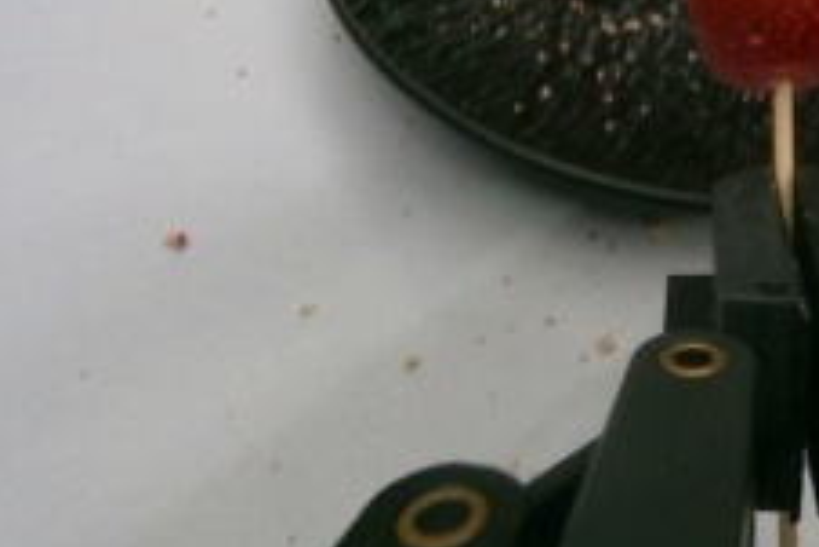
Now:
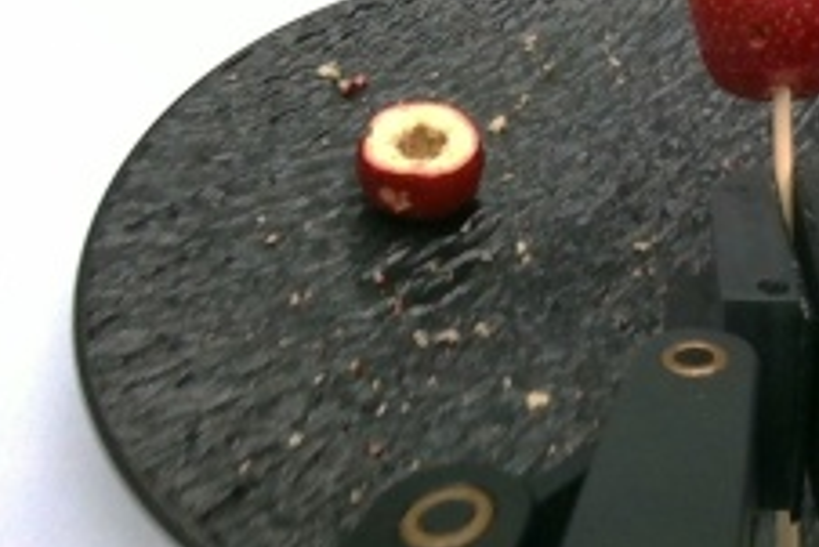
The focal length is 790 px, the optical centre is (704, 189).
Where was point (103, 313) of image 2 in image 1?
[358, 5]
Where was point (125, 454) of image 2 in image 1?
[426, 97]
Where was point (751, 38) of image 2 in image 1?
on the gripper
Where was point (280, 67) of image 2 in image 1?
out of view
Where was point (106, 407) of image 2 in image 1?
[395, 68]
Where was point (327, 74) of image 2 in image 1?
out of view
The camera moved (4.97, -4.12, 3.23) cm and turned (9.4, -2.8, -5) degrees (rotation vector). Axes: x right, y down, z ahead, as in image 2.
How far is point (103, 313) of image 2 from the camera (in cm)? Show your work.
Same point in image 1: (358, 5)
Lens distortion: small
With the camera's turn undone = (358, 5) rotated by (-9.4, 2.8, 5) degrees = (422, 114)
Shift in x = 422 - 103 = 319 px
Pixels from centre = 422 - 704 = -282 px
Depth = (focal length × move right - pixels from centre × move ahead) / shift = (790 × 4.97 - (-282) × 3.23) / 319 = (3926.3 - (-910.86)) / 319 = 4837.16 / 319 = 15.2 cm
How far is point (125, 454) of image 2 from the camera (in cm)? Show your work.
Same point in image 1: (426, 97)
Lens distortion: small
With the camera's turn undone = (426, 97) rotated by (-9.4, 2.8, 5) degrees = (474, 206)
Shift in x = 474 - 125 = 349 px
Pixels from centre = 474 - 704 = -230 px
Depth = (focal length × move right - pixels from centre × move ahead) / shift = (790 × 4.97 - (-230) × 3.23) / 349 = (3926.3 - (-742.9)) / 349 = 4669.2 / 349 = 13.4 cm
